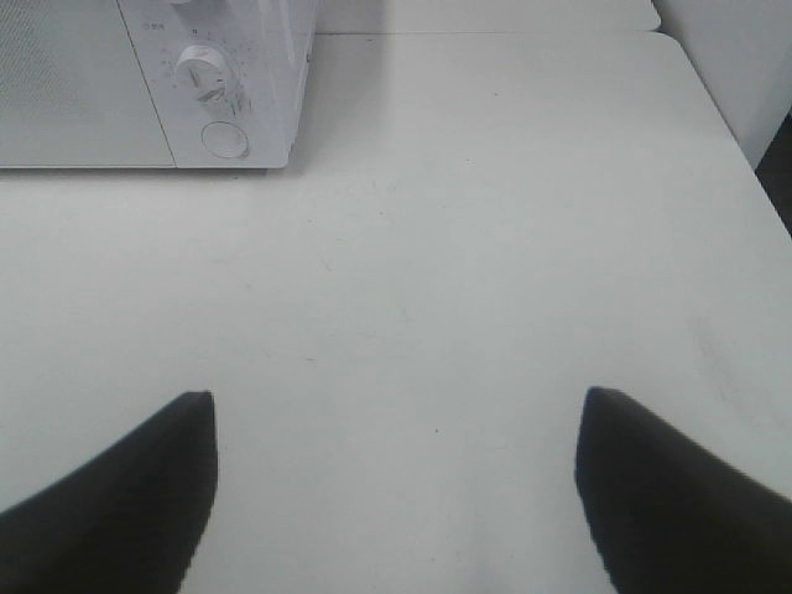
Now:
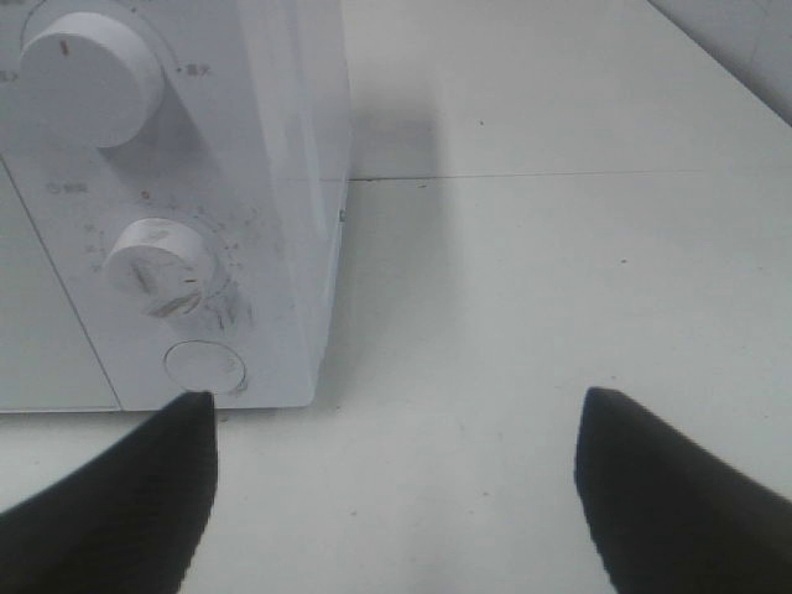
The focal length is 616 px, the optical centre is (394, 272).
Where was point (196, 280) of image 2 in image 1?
[222, 80]
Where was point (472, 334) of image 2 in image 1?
[388, 137]
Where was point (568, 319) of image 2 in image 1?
[451, 130]
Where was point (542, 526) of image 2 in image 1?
[409, 227]
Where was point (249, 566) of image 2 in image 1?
[254, 240]
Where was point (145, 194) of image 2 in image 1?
[194, 31]
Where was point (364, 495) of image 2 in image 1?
[315, 213]
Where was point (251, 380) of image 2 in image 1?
[251, 149]
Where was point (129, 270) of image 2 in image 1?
[187, 73]
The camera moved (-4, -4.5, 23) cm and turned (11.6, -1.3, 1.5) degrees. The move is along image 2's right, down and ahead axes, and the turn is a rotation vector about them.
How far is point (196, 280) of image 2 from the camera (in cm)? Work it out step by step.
In image 1: (222, 80)
Lens distortion: small
With the camera's turn undone = (222, 80) rotated by (-11.6, 1.3, -1.5) degrees = (240, 215)
Parallax in y = 215 − 280 = -65 px
Pixels from centre = 215 − 272 = -57 px
Depth = (focal length × move down − pixels from centre × move ahead) / parallax = (616 × (-4.5) − (-57) × 23) / (-65) = (-2772 − (-1311)) / (-65) = -1461 / (-65) = 22.5 cm
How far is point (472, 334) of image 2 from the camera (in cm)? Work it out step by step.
In image 1: (388, 137)
Lens distortion: small
With the camera's turn undone = (388, 137) rotated by (-11.6, 1.3, -1.5) degrees = (400, 264)
Parallax in x = 400 − 472 = -72 px
Pixels from centre = 400 − 394 = 6 px
Depth = (focal length × move right − pixels from centre × move ahead) / parallax = (616 × (-4) − 6 × 23) / (-72) = (-2464 − 138) / (-72) = -2602 / (-72) = 36.1 cm
